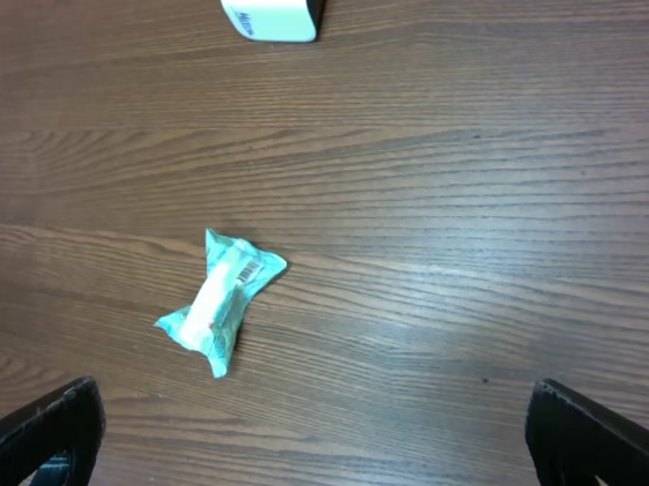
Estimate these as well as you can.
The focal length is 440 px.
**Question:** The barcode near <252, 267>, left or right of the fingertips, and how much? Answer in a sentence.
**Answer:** The left/right displacement of the barcode near <252, 267> relative to the tool tip is 5.6 cm left.

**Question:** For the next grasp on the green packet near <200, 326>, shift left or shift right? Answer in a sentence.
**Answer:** Relative to the gripper, the green packet near <200, 326> is on the left.

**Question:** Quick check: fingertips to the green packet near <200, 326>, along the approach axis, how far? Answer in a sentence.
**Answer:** The forward distance from the fingertips along the approach axis to the green packet near <200, 326> is 24.6 cm.

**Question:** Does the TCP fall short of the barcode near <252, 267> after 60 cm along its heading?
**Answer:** no

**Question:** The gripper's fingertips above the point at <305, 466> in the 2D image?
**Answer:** Yes.

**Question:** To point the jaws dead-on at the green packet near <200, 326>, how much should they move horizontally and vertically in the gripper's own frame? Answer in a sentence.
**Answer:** To center the green packet near <200, 326> on the tool axis, the gripper moves 10.0 cm left and 15.7 cm down.

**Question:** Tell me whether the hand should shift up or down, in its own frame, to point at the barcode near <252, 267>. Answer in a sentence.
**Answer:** In the gripper frame, pointing straight at the barcode near <252, 267> requires the gripper to move down.

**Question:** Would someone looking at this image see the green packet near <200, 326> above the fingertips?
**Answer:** Yes.

